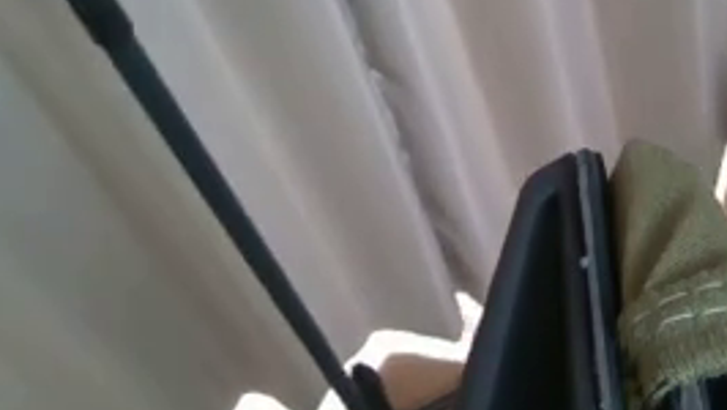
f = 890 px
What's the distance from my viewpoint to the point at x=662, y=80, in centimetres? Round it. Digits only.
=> 108
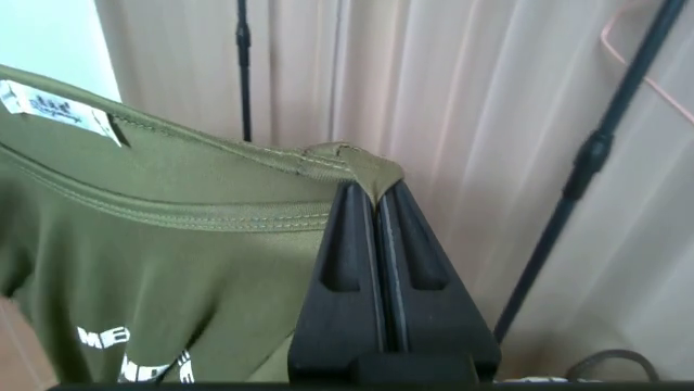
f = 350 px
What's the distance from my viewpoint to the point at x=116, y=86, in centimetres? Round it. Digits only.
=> 164
